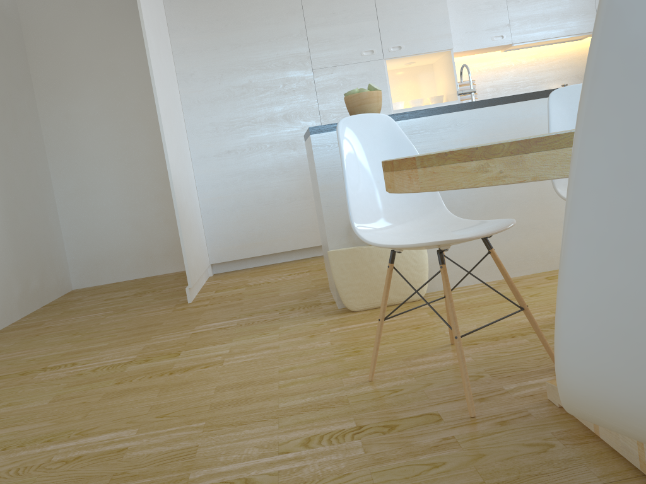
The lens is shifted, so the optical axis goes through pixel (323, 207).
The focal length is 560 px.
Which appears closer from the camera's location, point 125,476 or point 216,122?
point 125,476

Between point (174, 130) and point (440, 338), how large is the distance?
2594 millimetres

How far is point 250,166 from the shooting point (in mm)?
4605

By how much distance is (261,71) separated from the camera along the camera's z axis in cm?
457

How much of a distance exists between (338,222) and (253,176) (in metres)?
1.88

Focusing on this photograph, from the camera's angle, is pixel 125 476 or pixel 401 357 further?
pixel 401 357

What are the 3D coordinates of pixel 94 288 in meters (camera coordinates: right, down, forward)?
(-2.06, 0.73, 5.03)

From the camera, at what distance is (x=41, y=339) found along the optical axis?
3314 millimetres

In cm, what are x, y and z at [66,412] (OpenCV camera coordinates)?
(-94, 75, 205)

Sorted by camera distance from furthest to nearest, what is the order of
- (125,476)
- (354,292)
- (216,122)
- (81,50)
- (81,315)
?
(81,50) → (216,122) → (81,315) → (354,292) → (125,476)

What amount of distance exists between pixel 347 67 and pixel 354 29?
315 millimetres

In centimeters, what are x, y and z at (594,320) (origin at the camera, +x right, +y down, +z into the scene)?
(20, 8, 41)

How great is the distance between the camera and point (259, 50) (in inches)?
179

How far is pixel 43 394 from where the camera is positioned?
2298mm

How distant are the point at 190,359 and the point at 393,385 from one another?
103cm

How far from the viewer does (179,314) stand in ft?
11.1

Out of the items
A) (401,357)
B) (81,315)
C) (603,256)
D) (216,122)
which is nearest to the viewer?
(603,256)

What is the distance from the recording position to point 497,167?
881mm

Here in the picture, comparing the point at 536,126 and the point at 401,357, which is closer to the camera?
the point at 401,357

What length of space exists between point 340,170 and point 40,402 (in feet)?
5.49

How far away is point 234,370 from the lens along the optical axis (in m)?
2.20

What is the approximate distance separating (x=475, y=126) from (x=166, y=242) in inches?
130

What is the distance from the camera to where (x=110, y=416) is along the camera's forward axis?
6.37 feet
